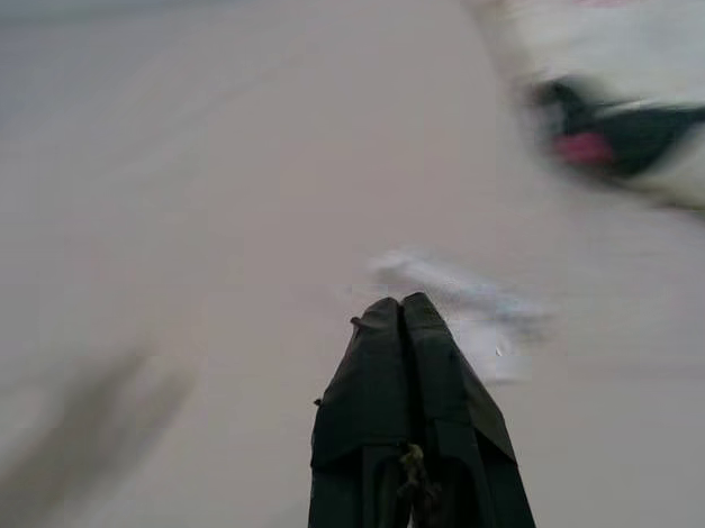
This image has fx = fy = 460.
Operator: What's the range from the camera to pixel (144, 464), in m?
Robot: 0.316 metres
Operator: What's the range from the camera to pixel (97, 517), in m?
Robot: 0.303 metres
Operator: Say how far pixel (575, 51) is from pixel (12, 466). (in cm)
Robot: 58.2 centimetres
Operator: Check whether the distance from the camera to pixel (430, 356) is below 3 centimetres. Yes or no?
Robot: No
